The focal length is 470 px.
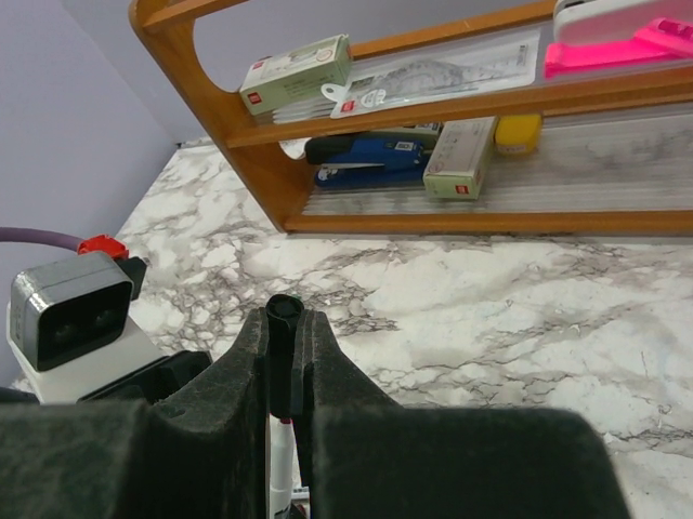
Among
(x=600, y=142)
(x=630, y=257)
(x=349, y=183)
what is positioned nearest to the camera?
(x=630, y=257)

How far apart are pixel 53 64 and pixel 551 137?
2.425 feet

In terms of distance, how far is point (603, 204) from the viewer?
46.1cm

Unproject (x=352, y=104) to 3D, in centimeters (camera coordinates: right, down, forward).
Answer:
(0.5, -14.2, 43.3)

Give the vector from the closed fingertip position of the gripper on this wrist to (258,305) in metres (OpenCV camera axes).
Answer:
(-0.087, 0.035, 0.400)

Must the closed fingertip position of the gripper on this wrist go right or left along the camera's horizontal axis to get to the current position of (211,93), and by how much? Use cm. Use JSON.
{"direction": "left", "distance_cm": 11.8}

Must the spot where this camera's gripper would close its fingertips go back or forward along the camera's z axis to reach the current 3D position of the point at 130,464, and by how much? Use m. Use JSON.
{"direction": "back", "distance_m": 0.118}

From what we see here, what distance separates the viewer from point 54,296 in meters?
0.17

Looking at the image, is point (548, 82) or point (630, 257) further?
point (630, 257)

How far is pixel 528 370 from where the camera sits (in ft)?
1.28

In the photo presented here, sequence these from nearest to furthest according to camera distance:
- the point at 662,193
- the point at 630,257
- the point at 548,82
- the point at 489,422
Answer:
the point at 489,422, the point at 548,82, the point at 630,257, the point at 662,193

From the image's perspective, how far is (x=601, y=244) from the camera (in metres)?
0.44

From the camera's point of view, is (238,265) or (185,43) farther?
(238,265)

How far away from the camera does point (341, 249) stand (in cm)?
55.6

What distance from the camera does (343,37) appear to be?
1.554 ft

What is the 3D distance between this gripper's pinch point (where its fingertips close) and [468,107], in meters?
0.28

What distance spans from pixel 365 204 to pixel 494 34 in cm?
22.9

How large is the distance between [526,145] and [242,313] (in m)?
0.37

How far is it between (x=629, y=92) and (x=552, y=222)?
5.59 inches

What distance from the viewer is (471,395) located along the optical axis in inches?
15.54

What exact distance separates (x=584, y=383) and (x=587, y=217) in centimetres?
15.1

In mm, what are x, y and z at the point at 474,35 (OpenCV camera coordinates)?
(118, -208, 444)

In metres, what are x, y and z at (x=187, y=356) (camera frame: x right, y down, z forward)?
(-0.075, 0.046, 0.217)

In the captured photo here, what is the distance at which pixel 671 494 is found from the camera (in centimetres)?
31.0

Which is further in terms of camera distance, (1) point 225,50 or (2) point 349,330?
(1) point 225,50

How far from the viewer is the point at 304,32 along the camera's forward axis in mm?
630

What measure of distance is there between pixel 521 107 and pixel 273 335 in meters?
0.30
